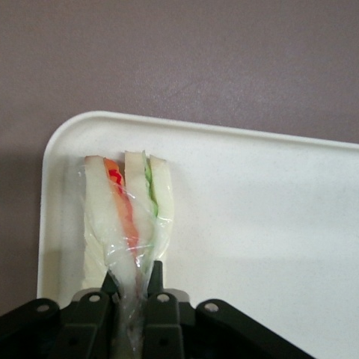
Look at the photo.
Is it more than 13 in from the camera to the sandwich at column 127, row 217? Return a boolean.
false
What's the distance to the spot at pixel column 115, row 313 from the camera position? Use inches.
4.9
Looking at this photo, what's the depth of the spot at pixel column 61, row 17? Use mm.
168
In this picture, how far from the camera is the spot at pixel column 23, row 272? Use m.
0.187
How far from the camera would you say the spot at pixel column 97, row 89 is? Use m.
0.178
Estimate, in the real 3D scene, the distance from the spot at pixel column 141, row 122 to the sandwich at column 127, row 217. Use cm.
6.4
